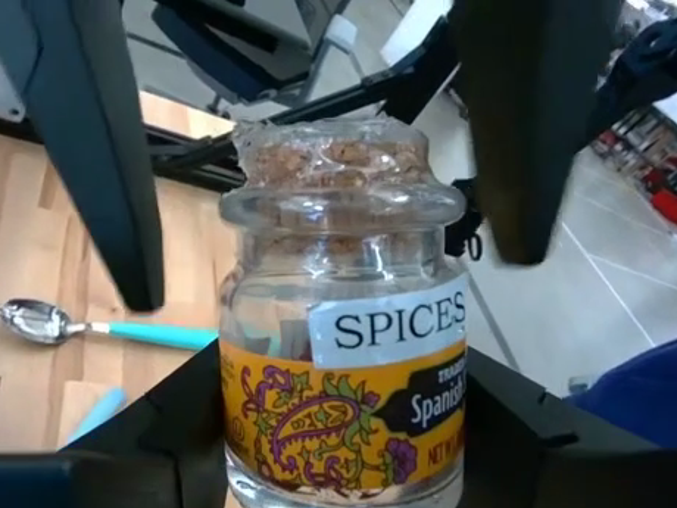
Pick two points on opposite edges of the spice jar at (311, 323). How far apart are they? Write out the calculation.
Real size: about 3.6 cm
Edge pixels: (221, 323), (464, 323)
Size in pixels = 464 - 221 = 243 px
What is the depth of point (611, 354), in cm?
273.0
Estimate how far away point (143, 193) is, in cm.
8.0
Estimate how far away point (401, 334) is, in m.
0.06
